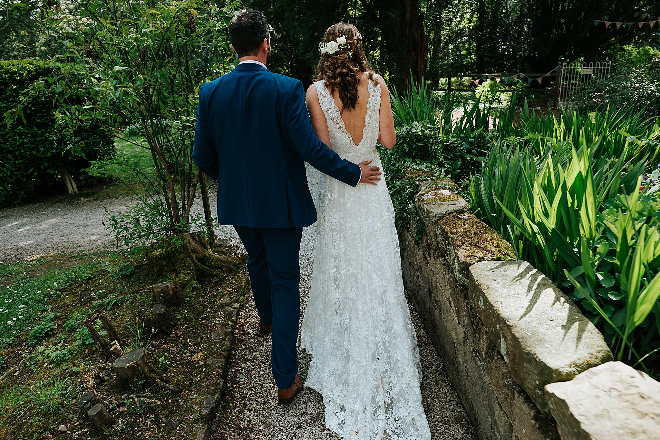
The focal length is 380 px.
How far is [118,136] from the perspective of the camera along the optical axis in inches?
135

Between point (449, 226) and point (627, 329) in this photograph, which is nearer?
point (627, 329)

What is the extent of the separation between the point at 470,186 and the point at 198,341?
7.16 ft

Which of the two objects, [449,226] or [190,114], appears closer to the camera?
[449,226]

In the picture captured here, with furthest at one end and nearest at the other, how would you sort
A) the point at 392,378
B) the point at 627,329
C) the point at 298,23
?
the point at 298,23
the point at 392,378
the point at 627,329

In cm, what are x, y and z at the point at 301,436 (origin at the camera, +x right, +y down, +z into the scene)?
(-15, 111, 198)

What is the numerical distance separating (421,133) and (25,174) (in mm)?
6579

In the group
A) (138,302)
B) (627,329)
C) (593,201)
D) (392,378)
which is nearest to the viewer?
(627,329)

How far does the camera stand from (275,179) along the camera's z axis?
6.57 ft

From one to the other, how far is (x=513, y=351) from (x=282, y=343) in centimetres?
120

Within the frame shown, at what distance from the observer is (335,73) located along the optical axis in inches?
80.0

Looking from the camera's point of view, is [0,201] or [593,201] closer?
[593,201]

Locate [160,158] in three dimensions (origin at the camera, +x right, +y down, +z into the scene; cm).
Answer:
(-144, -52, 327)

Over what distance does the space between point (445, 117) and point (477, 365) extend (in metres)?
2.86

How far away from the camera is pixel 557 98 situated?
42.9ft

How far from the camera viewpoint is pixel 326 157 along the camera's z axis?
197cm

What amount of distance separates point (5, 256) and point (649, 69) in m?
11.4

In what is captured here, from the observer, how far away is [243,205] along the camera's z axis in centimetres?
204

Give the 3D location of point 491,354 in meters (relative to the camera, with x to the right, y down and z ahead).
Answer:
(0.67, 0.56, 1.59)

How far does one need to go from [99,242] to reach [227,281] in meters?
2.38

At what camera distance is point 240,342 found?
2717 millimetres

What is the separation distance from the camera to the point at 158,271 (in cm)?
324

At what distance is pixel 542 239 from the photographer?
1.69 metres
